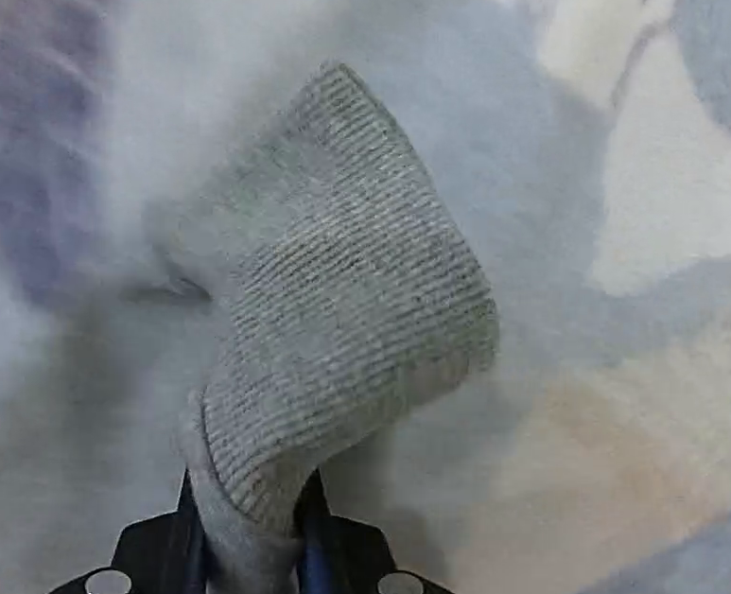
How big is the depth gap between the spot at pixel (665, 131) and the spot at pixel (279, 336)? Measure in centimetres. A rough figure will do. Answer: About 8 cm.
Tell me the distance from the viewpoint to the spot at pixel (499, 418). Measure in centimetres. A rough figure will do. Answer: About 17 cm.
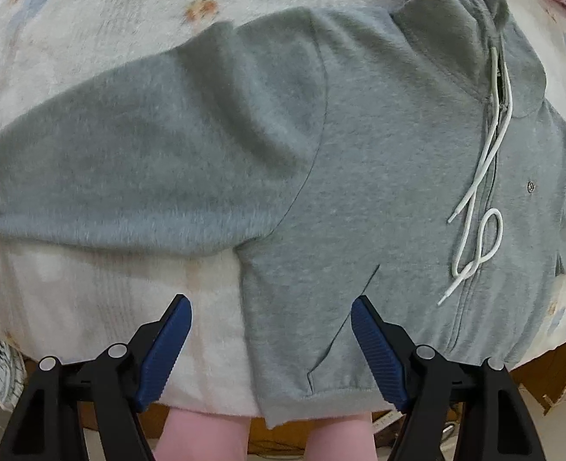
Tell me the distance from the viewpoint to the spot at pixel (272, 379). Measure in centimetres. A rough figure will do. Answer: About 27 cm.
